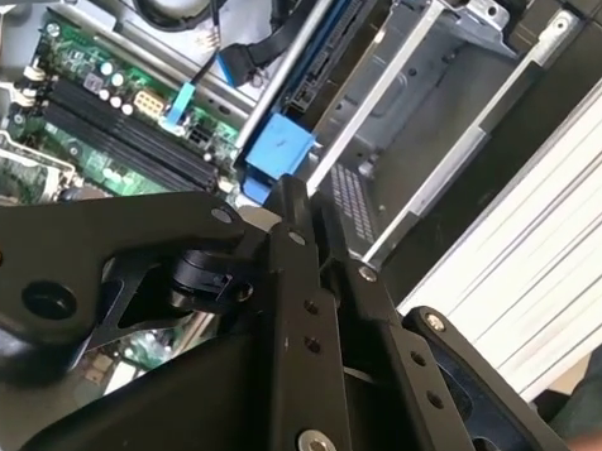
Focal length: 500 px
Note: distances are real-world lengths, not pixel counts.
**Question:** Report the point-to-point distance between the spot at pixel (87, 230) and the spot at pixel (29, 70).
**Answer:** ~30.8 cm

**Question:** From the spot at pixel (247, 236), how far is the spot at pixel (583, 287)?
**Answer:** The distance is about 41.5 cm.

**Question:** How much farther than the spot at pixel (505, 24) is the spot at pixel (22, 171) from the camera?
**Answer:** My estimate is 18.4 cm.

